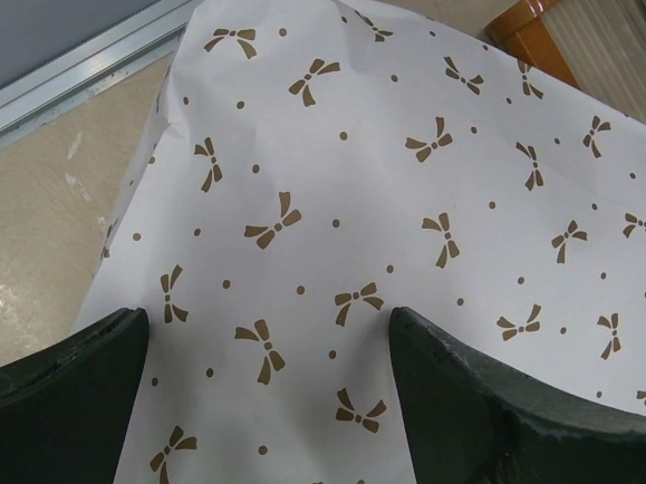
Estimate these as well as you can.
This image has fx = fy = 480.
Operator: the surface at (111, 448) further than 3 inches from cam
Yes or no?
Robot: Yes.
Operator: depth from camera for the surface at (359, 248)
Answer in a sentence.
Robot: From the viewpoint of this photo, the surface at (359, 248) is 5.9 inches away.
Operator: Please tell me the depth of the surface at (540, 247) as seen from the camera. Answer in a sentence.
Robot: The image puts the surface at (540, 247) at a depth of 6.7 inches.
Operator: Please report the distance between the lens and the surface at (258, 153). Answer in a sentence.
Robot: The surface at (258, 153) has a depth from the camera of 5.7 inches.
